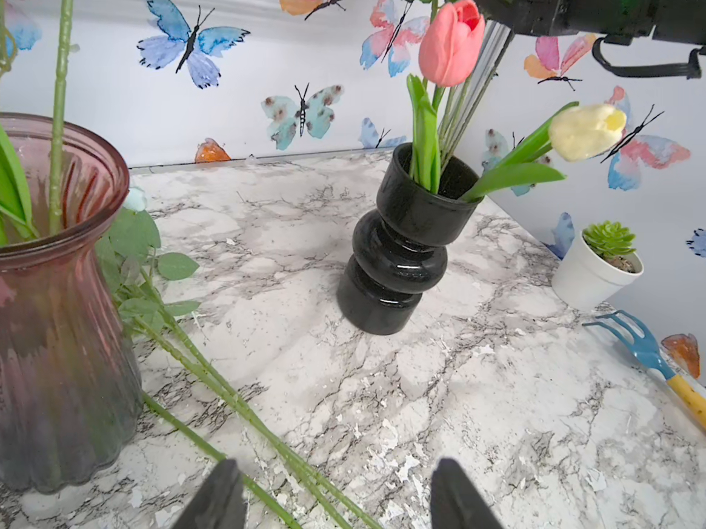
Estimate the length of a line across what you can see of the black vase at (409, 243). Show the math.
Real size ≈ 9.6 cm
Endpoints: (361, 219), (447, 263)
Apparent size = √((447 - 361)² + (263 - 219)²) = 97 px
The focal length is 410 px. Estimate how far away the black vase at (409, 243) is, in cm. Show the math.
Distance from the camera = focal length · real size / apparent size = 410 · 9.6 / 97 = 40.6 cm
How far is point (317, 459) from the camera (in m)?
0.346
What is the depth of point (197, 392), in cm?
35.6
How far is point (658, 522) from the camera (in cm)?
39.8
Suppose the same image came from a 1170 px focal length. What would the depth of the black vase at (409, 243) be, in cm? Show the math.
Distance from the camera = focal length · real size / apparent size = 1170 · 9.6 / 97 = 115.8 cm
